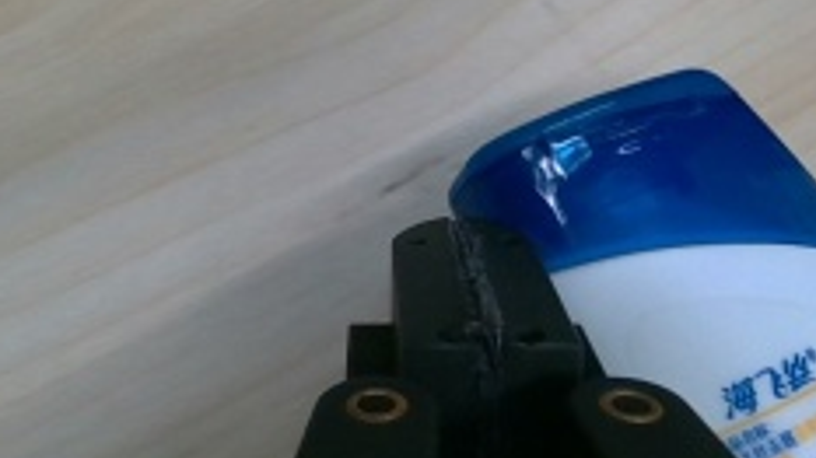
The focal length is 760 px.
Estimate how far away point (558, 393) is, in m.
0.08
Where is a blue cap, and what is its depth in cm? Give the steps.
Location: (653, 169)
Edge pixels: (459, 175), (795, 163)
Size in pixels = √((795 − 459)² + (175 − 163)²) = 336 px
Physical size ≈ 4.4 cm
Depth = focal length × physical size ÷ size in pixels = 760 × 4.4 ÷ 336 = 10.0 cm
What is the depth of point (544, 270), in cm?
9.0
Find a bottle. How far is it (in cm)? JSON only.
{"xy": [621, 225], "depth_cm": 9.4}
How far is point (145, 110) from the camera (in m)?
0.13
